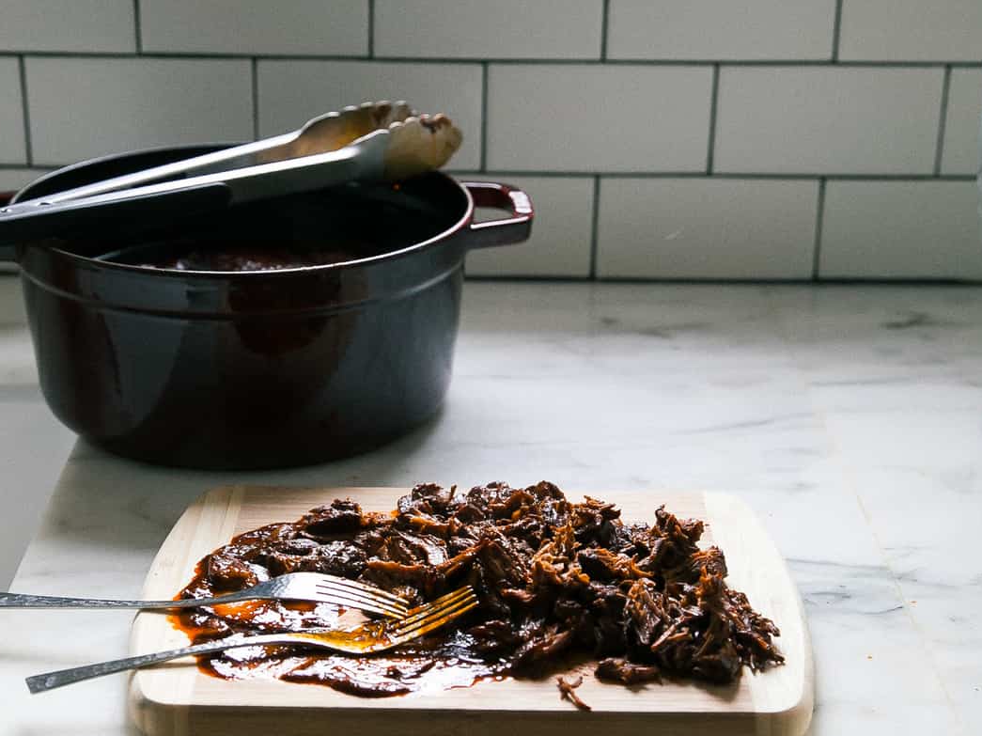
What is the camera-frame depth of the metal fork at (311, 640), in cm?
78.9
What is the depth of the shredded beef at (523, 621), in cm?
83.0
